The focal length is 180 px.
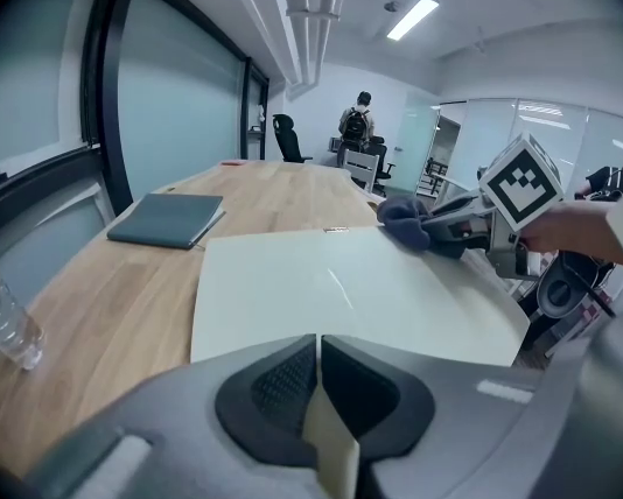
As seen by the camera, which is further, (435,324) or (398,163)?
(398,163)

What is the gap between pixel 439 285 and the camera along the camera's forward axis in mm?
165

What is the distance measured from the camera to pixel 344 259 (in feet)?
0.61

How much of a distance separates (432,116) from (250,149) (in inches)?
156.63

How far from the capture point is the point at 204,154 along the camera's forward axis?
1205 mm

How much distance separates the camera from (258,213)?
1.271 feet

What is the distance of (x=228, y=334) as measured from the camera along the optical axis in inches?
4.79

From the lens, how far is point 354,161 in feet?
4.93

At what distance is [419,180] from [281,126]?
142.68 inches

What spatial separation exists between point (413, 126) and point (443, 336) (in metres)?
4.60

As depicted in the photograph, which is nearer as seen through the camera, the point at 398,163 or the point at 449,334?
the point at 449,334

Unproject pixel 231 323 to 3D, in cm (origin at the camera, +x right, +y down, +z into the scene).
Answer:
(-6.3, 5.8, 12.7)

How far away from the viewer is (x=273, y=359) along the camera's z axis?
0.07 m

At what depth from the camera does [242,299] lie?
0.460ft

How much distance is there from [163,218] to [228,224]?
0.433 ft

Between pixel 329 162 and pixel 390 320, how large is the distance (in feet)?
12.77

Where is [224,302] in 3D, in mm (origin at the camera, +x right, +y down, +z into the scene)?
(-73, 44, 137)

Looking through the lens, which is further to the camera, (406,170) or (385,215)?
(406,170)

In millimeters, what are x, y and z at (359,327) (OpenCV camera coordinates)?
(39, 63, 133)

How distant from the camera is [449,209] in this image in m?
0.23

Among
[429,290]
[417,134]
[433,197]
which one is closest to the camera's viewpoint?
[429,290]

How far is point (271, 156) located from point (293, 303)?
3.22 m

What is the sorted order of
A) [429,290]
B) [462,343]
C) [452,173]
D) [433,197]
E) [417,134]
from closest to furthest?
[462,343] → [429,290] → [452,173] → [417,134] → [433,197]
